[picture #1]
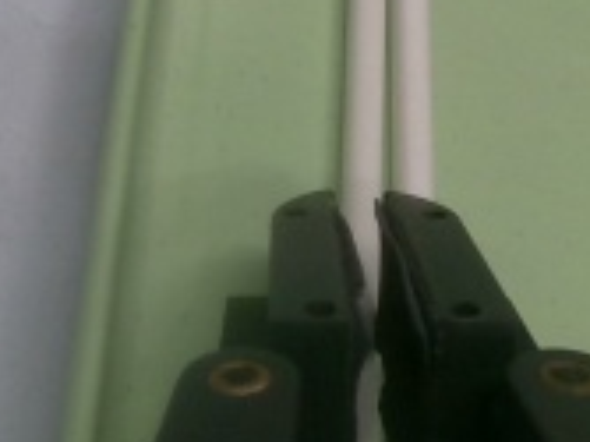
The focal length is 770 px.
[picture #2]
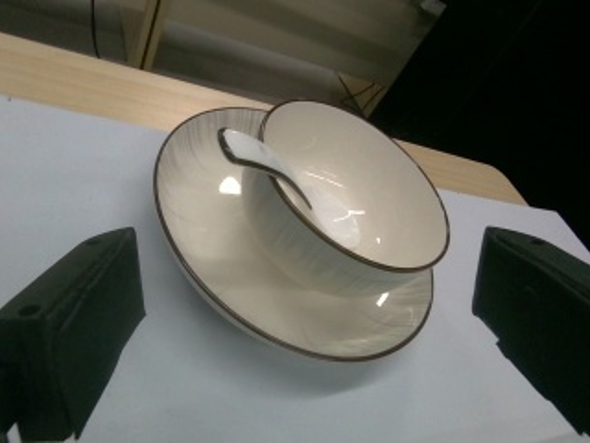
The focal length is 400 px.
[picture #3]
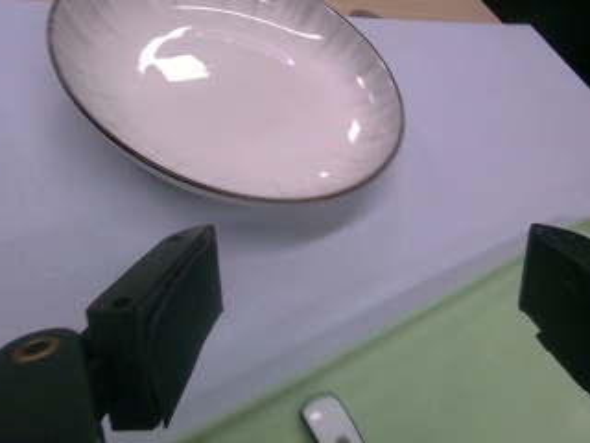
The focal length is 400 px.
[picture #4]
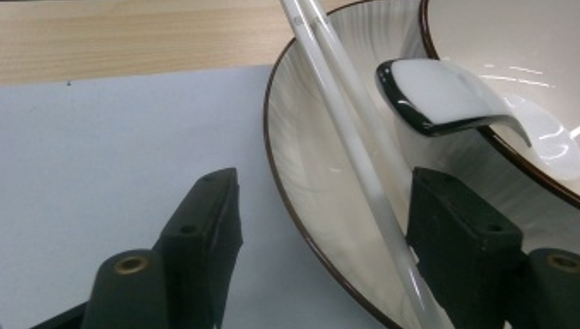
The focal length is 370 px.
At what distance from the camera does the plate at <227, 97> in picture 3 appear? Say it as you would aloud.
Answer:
nine inches
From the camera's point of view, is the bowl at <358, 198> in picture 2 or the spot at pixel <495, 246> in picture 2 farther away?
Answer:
the bowl at <358, 198> in picture 2
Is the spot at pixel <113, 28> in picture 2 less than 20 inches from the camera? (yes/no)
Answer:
no
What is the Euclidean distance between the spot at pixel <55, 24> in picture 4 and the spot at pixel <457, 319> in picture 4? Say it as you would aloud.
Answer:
ten inches
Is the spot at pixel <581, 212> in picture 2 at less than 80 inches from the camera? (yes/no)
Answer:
yes
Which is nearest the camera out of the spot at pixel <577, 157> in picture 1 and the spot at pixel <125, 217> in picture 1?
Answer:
the spot at pixel <125, 217> in picture 1
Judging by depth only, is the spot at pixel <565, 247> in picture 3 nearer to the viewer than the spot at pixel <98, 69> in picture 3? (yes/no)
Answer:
yes
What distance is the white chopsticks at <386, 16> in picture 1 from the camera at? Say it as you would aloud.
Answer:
six inches
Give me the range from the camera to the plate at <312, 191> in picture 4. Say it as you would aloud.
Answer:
six inches
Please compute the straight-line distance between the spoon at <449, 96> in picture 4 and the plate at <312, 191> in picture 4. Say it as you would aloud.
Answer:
three inches
